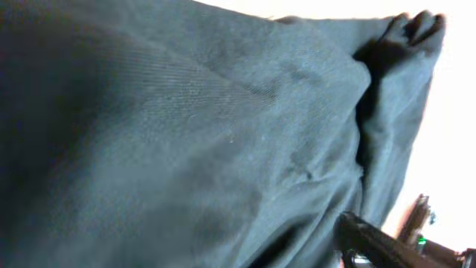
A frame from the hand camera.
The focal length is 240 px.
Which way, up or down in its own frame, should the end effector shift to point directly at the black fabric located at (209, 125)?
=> up
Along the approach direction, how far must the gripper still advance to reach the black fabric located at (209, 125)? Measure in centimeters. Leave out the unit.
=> 1.4
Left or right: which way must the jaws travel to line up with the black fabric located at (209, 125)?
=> left
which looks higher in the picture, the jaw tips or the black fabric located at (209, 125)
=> the black fabric located at (209, 125)
